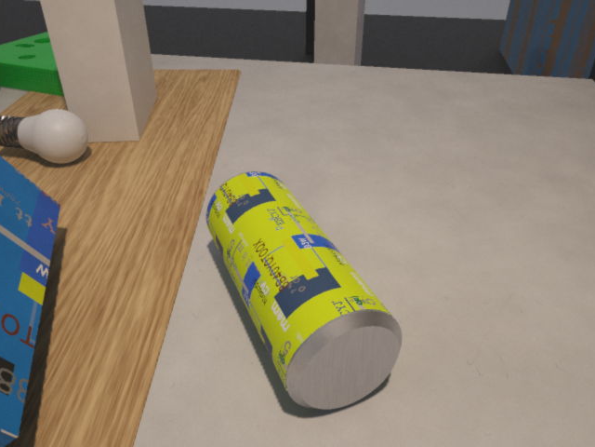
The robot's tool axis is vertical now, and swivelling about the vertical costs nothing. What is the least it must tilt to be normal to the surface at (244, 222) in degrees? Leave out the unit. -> 35
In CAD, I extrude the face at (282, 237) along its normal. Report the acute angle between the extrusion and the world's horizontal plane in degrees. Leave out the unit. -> 79
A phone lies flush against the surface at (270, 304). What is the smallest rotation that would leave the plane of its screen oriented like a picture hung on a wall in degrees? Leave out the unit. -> 33
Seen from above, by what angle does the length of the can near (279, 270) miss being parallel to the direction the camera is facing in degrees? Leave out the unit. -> 23
